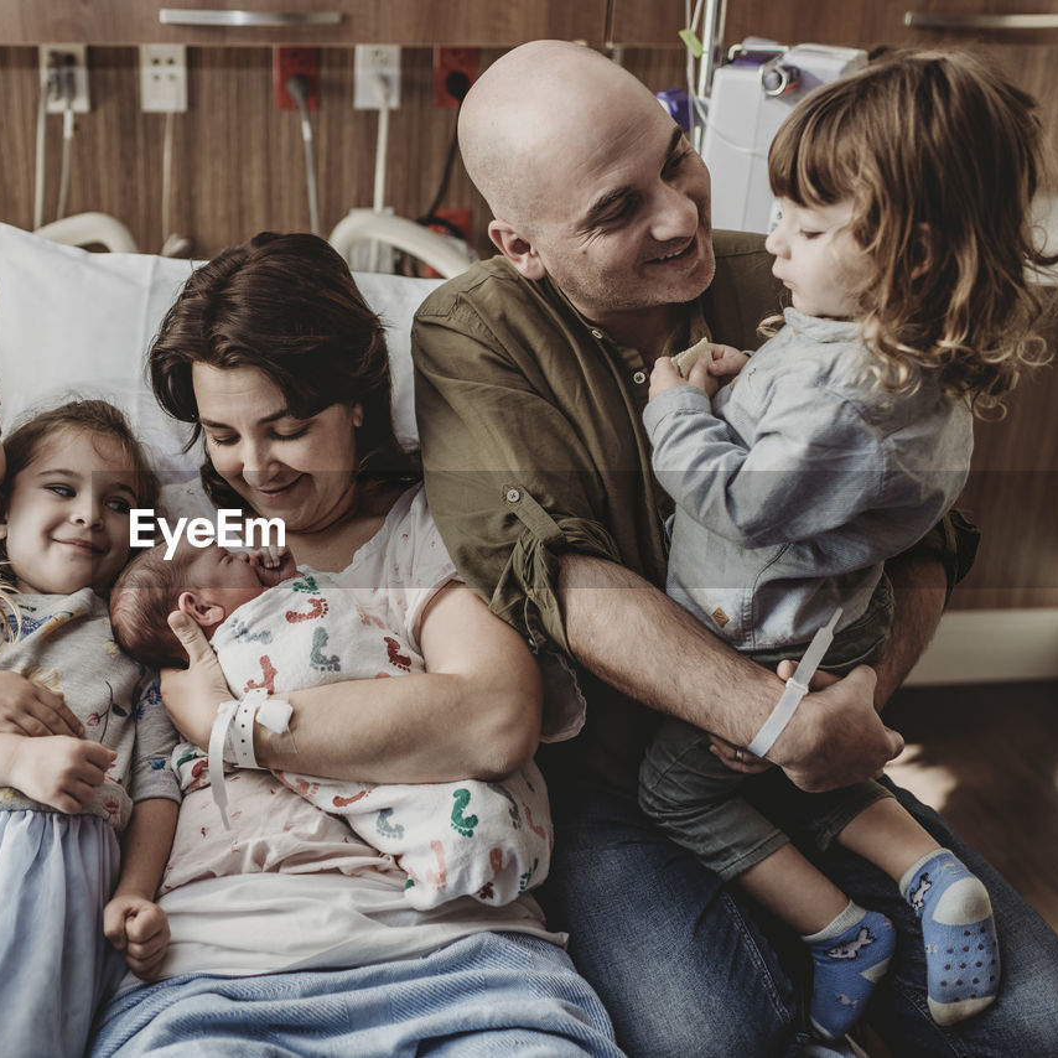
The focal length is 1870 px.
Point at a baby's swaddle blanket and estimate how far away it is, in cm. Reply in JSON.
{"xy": [382, 814], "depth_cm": 202.1}
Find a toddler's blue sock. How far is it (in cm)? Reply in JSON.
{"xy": [954, 937], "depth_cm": 207.5}
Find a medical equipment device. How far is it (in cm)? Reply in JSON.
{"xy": [758, 120], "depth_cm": 254.2}
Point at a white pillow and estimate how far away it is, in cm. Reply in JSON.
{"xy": [115, 335], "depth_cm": 251.2}
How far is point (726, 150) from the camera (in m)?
2.58
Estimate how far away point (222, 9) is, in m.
2.81
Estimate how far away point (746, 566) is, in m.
2.02
